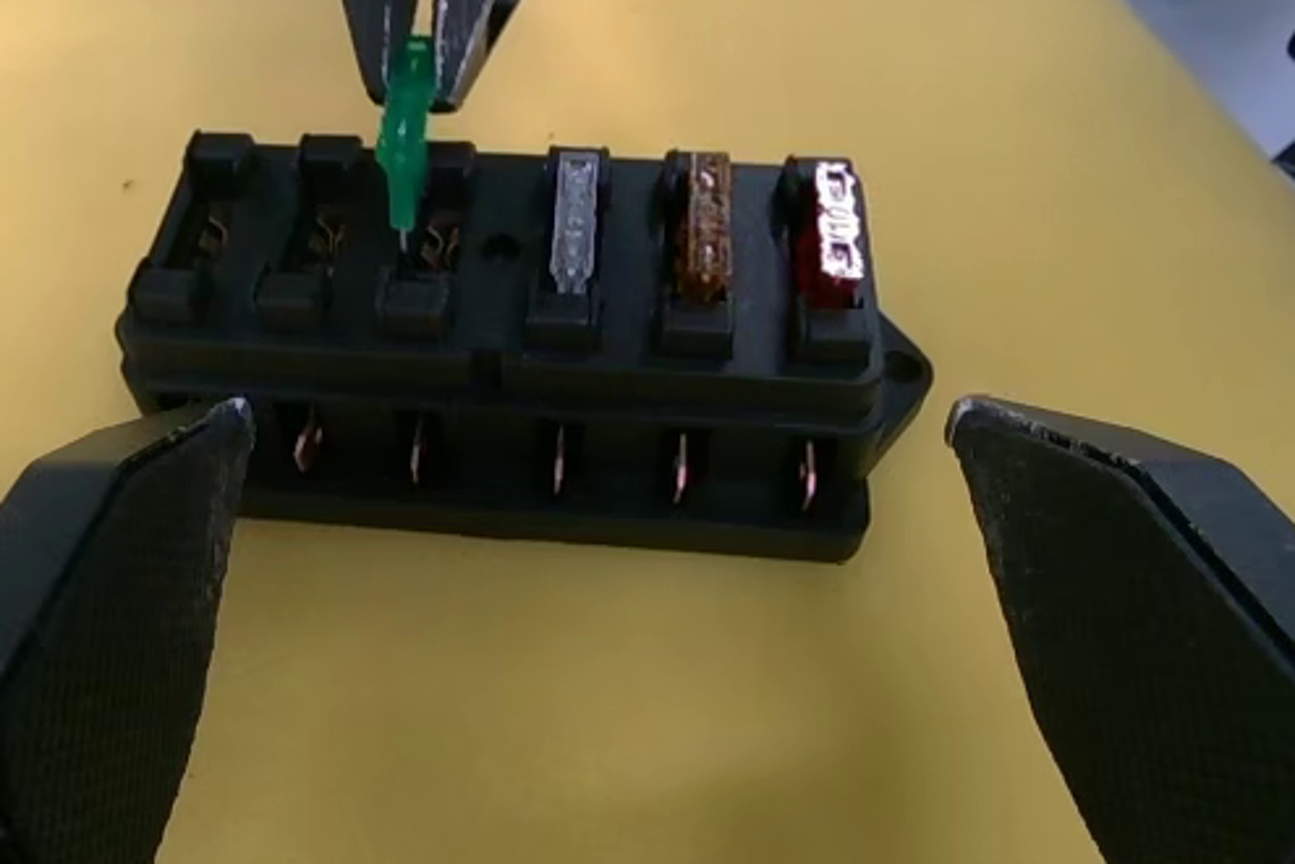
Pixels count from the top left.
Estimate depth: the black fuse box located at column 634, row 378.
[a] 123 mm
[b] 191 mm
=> [a]
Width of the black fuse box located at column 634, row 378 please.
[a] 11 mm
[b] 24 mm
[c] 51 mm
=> [c]
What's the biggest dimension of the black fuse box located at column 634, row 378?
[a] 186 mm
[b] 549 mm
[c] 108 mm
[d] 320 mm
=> [c]
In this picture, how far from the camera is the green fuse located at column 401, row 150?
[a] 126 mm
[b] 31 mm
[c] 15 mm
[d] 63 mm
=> [a]
